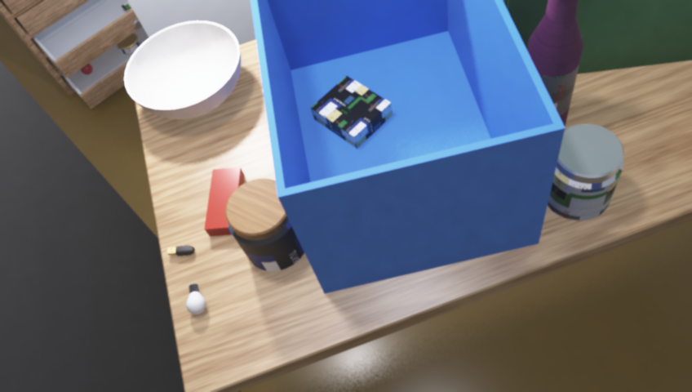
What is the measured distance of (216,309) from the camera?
739 mm

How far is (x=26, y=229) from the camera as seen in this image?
2.559 ft

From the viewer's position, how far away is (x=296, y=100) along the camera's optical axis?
894 mm

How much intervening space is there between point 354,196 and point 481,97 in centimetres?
31.7

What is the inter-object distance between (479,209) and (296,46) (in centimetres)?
41.1

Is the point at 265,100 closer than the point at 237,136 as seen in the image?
Yes

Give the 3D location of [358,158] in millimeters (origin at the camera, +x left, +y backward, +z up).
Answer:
(-17, -822, 51)

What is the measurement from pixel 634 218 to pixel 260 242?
0.436m

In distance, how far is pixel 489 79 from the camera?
0.735 meters

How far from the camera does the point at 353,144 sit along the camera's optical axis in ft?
2.709

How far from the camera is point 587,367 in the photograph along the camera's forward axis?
57.96 inches

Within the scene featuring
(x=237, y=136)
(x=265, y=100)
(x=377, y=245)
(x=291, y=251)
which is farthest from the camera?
(x=237, y=136)

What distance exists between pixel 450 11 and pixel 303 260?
0.411 metres

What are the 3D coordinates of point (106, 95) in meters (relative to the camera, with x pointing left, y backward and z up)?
(0.865, -2.202, 0.364)

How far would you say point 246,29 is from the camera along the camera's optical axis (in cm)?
139.0

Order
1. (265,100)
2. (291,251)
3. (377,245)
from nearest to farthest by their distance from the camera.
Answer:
(265,100) → (377,245) → (291,251)

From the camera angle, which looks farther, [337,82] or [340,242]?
[337,82]

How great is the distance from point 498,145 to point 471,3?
0.272 meters

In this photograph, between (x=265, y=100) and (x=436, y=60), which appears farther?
(x=436, y=60)

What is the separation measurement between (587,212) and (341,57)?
1.405 ft

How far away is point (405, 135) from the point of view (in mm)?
828

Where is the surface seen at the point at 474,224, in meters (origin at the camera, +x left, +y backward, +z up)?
(-0.137, -0.650, -0.030)

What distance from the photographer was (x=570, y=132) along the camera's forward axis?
2.228 ft
